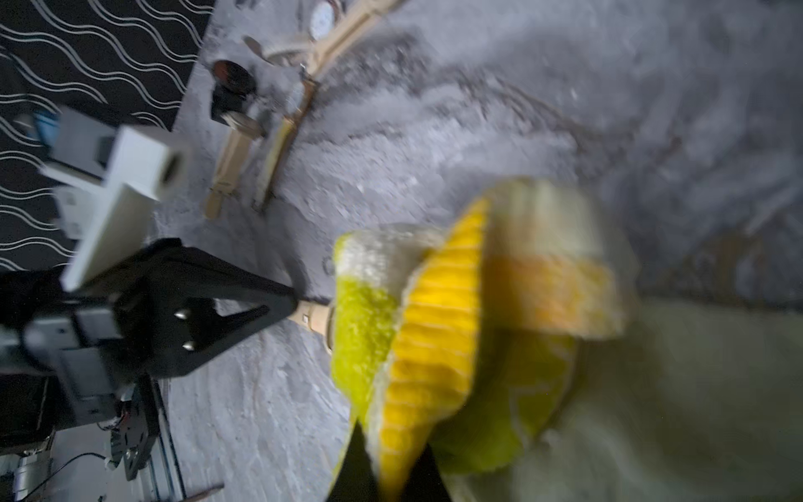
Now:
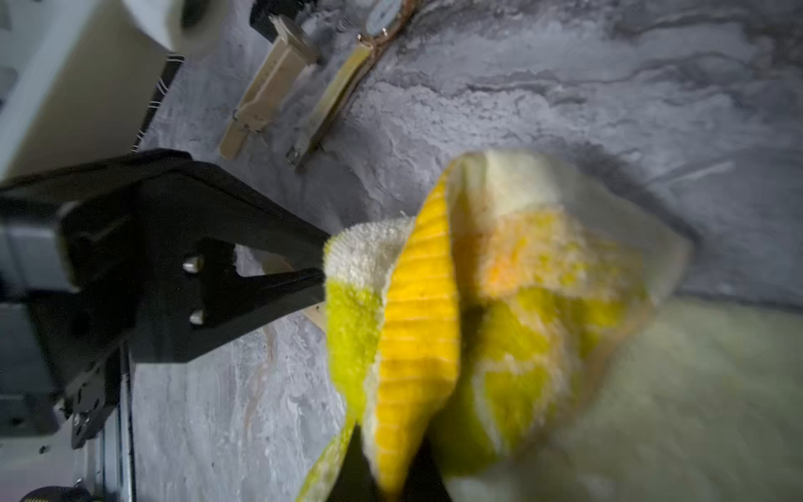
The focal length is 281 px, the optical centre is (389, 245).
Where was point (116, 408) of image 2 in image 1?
[157, 437]
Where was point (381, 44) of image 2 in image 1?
[298, 117]
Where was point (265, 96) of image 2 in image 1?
[229, 168]
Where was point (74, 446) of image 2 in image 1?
[129, 478]
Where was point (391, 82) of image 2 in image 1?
[308, 141]
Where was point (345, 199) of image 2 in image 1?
[293, 226]
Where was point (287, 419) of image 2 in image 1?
[279, 383]
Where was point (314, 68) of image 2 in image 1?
[260, 140]
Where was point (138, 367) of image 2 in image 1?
[169, 398]
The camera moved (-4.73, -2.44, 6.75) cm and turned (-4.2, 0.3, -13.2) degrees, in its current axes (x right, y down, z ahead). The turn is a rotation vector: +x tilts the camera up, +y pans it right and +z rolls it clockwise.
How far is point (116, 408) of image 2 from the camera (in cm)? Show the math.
Match in image 1: (157, 437)
Lens distortion: small, but non-square pixels can throw off triangulation
Depth by eye ≈ 24.2 cm
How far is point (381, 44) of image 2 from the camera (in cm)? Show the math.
Match in image 1: (298, 117)
Lens distortion: small, but non-square pixels can throw off triangulation
Depth by eye ≈ 16.2 cm
